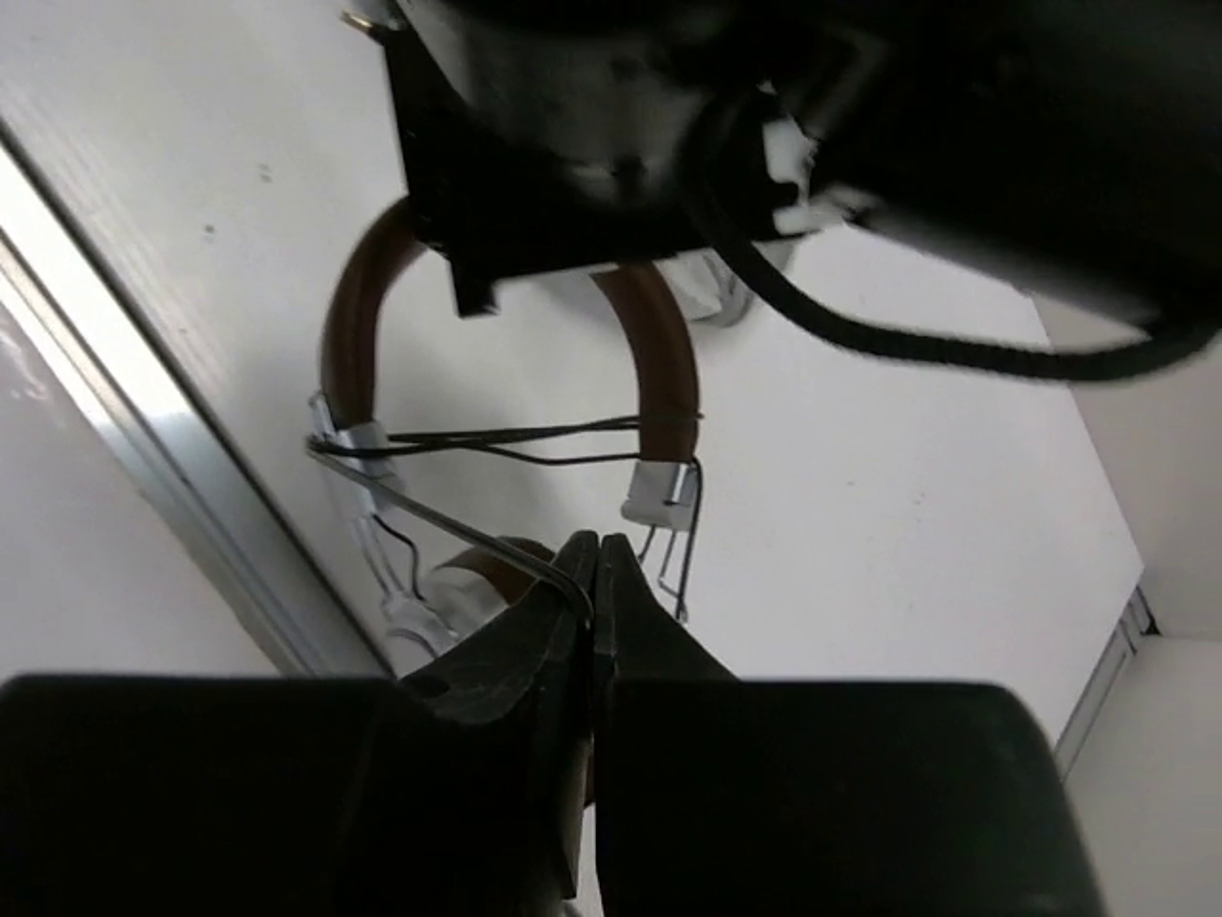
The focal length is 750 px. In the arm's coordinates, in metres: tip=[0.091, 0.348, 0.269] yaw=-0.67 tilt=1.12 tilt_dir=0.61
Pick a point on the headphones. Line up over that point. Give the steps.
Headphones: pixel (472, 587)
Where the gripper would land: (346, 565)
Error right in the image: about 0.014 m
Error up in the image: about -0.009 m
Image right, in the arm's axes = (cos(yaw), sin(yaw)) = (cos(-0.67), sin(-0.67)) = (0.784, -0.621)
Image up, in the arm's axes = (-sin(yaw), cos(yaw)) = (0.621, 0.784)
Move = error right * image right + error up * image up = 0.014 * (0.784, -0.621) + (-0.009) * (0.621, 0.784) = (0.005, -0.016) m
Goal = tip + move = (0.091, 0.348) + (0.005, -0.016) = (0.096, 0.332) m
Distance to move = sqrt(0.005^2 + (-0.016)^2) = 0.017 m
Lined up before moving (within 0.02 m)? 0.017 < 0.02, so yes
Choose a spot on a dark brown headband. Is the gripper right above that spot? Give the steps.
Dark brown headband: pixel (638, 295)
Where the gripper would land: (346, 565)
Error right in the image: about 0.066 m
Error up in the image: about 0.098 m
Image right, in the arm's axes = (cos(yaw), sin(yaw)) = (cos(-0.67), sin(-0.67)) = (0.784, -0.621)
Image up, in the arm's axes = (-sin(yaw), cos(yaw)) = (0.621, 0.784)
Move = error right * image right + error up * image up = 0.066 * (0.784, -0.621) + 0.098 * (0.621, 0.784) = (0.113, 0.036) m
Goal = tip + move = (0.091, 0.348) + (0.113, 0.036) = (0.204, 0.384) m
Distance to move = sqrt(0.113^2 + 0.036^2) = 0.119 m
Lined up (within 0.02 m)? 0.119 >= 0.02, so no
